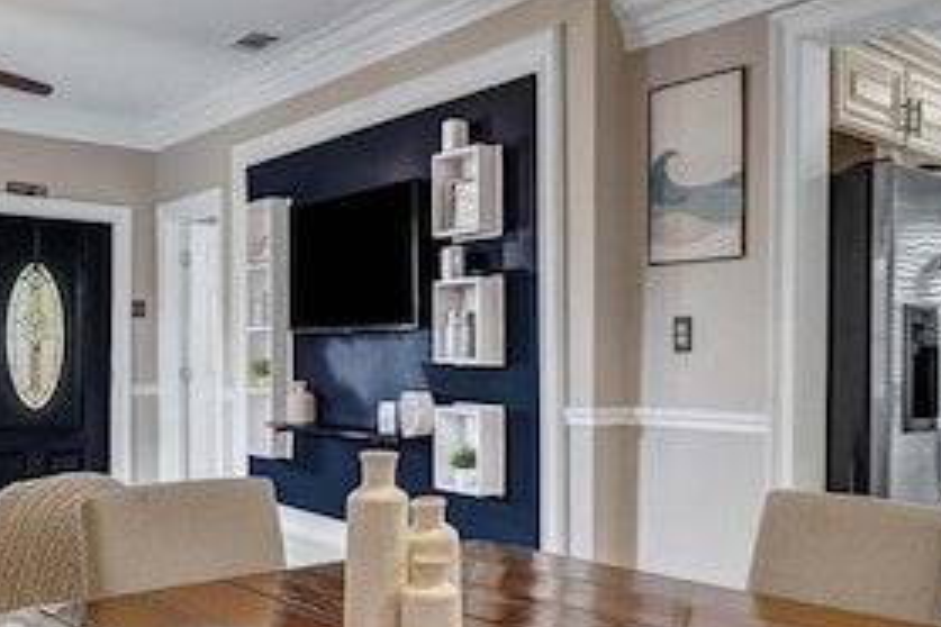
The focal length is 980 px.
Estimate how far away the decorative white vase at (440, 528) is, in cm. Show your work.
Edges: (414, 498), (459, 582)
True span ≈ 13.1 cm
Span in pixels = sqrt((459 - 414)^2 + (582 - 498)^2) = 95 px
Depth = focal length * true span / span in pixels = 980 * 13.1 / 95 = 135.1 cm
